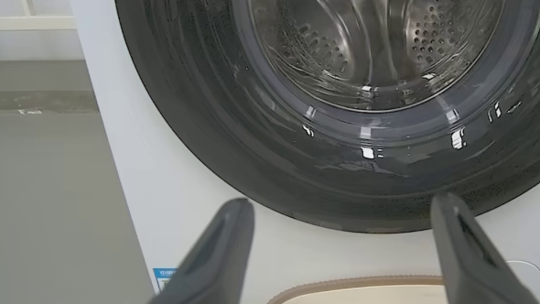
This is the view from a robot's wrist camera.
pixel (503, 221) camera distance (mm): 530
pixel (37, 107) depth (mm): 1386
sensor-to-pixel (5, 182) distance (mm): 1073
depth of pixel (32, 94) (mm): 1364
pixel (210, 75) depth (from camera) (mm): 456
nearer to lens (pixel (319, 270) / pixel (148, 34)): pixel (148, 34)
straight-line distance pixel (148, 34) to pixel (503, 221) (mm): 455
